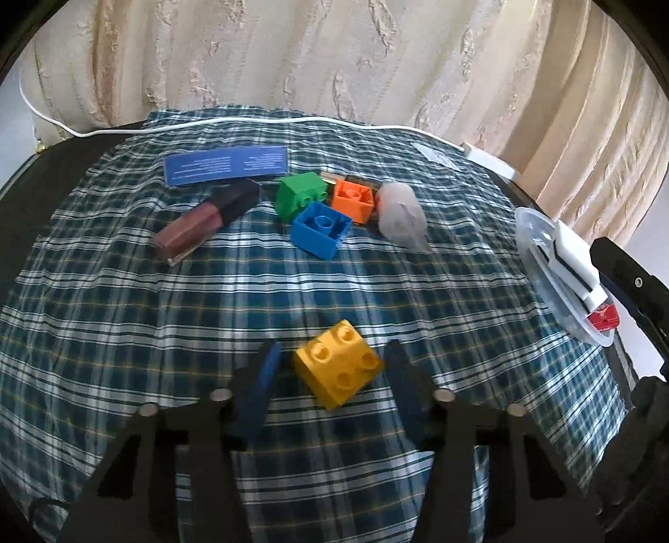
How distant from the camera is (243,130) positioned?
298mm

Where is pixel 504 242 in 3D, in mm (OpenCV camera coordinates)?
(214, -45, 260)

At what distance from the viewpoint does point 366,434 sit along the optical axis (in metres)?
0.109

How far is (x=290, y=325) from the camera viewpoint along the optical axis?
13.9 centimetres

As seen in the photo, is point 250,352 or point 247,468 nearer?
point 247,468

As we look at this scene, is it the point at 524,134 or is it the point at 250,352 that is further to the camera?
the point at 524,134

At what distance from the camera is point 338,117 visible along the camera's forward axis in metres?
0.413

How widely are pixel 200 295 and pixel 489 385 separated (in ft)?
0.629

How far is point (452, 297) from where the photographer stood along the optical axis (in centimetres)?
17.9

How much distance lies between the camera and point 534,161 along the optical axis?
43.1 centimetres

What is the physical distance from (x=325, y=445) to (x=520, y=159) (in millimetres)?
724

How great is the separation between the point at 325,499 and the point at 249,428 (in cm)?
6.0

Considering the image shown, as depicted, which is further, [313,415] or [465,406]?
[313,415]

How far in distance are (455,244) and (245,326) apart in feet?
0.659

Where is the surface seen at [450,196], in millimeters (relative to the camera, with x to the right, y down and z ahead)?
(152, -106, 289)

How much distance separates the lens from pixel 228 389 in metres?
0.077

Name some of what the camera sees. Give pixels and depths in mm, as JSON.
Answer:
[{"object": "blue card", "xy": [226, 164], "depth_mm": 173}, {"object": "yellow brick", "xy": [338, 370], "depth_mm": 109}, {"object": "tablecloth", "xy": [126, 313], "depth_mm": 114}]

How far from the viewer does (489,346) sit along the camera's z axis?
0.517 feet
